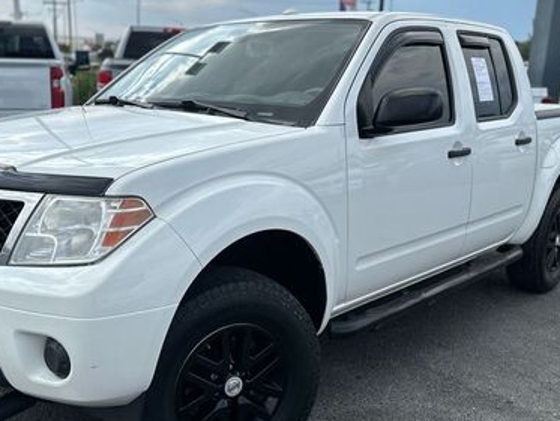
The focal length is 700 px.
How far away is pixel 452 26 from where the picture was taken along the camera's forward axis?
4.09m

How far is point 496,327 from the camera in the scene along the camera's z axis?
4653 millimetres

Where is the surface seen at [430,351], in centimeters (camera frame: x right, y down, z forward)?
(87, 82, 419)

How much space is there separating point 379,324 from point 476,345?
47.7 inches

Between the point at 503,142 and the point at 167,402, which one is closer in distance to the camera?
the point at 167,402

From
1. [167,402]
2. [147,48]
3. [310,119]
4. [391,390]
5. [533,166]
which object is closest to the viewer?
[167,402]

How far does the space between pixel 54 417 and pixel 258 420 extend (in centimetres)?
100

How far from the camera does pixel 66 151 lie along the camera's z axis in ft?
8.24

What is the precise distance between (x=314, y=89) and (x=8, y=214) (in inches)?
59.5

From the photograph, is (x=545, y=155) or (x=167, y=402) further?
(x=545, y=155)

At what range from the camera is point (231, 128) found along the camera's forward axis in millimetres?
2893

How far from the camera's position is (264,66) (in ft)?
11.5

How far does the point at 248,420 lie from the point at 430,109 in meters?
1.59

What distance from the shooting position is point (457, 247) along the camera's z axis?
4.03 meters

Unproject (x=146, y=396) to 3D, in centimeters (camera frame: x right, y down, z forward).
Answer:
(-46, 64, 239)

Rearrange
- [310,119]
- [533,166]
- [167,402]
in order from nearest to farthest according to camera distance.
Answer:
[167,402] < [310,119] < [533,166]

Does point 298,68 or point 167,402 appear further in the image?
point 298,68

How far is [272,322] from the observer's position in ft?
8.88

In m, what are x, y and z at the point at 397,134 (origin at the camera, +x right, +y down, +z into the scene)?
(0.55, -0.36, 3.38)

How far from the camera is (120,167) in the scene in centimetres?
233

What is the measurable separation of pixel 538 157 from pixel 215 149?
9.74 ft

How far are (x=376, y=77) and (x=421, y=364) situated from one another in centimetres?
166

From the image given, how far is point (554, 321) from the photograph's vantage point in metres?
4.83
